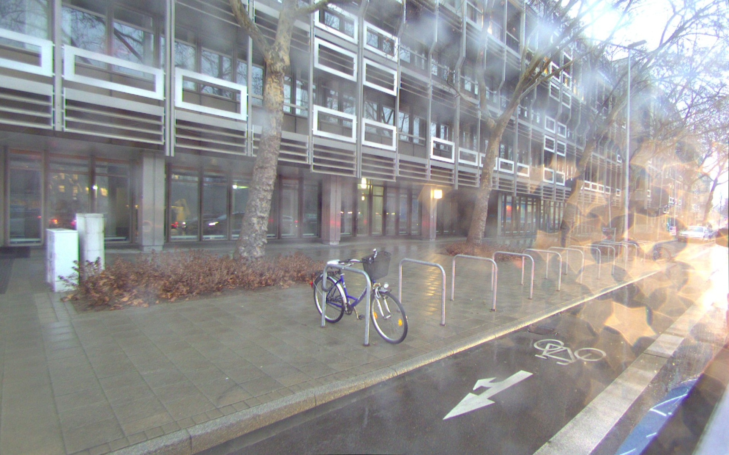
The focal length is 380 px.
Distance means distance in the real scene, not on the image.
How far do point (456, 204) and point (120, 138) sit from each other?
23.8 metres

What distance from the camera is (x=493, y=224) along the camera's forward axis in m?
27.2

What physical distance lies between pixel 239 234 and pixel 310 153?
6487 millimetres

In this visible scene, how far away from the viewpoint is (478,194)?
50.5ft

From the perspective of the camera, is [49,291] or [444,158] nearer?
[49,291]

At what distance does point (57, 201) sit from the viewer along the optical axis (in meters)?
12.6

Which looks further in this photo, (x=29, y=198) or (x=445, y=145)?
(x=445, y=145)

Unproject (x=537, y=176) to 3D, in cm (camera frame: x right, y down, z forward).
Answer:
(1477, -369, 3122)

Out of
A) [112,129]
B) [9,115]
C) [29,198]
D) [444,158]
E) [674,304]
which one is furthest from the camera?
[444,158]

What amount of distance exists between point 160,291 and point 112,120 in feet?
23.4

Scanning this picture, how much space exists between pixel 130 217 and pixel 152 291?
373 inches

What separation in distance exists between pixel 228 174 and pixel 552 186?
2666 cm

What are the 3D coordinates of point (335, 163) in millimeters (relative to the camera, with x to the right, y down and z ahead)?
(-1067, -2516, 16486)

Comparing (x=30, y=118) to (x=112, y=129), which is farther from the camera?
(x=112, y=129)

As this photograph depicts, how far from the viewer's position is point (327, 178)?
56.1 ft

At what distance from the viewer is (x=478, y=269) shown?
11.1 metres

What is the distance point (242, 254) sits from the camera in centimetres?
806

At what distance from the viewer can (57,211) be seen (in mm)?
12574

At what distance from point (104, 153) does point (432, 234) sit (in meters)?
16.2

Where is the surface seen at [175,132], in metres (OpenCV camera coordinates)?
(-5.84, -2.80, 11.99)

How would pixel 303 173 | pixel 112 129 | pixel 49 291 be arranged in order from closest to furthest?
1. pixel 49 291
2. pixel 112 129
3. pixel 303 173

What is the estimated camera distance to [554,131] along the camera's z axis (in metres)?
30.7

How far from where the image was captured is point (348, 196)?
858 inches
